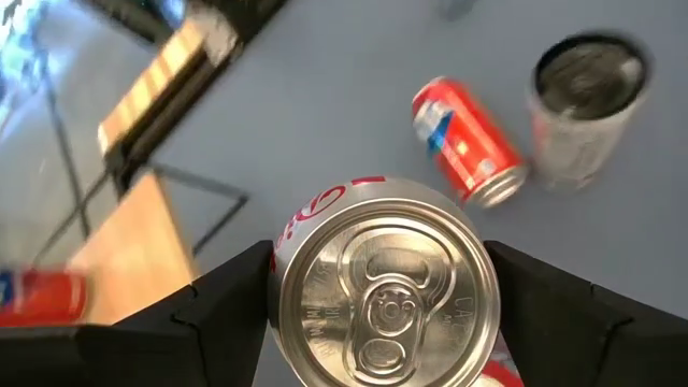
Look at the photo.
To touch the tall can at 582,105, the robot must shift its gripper 11.6 centimeters to the right, 3.8 centimeters up and 9.5 centimeters forward.
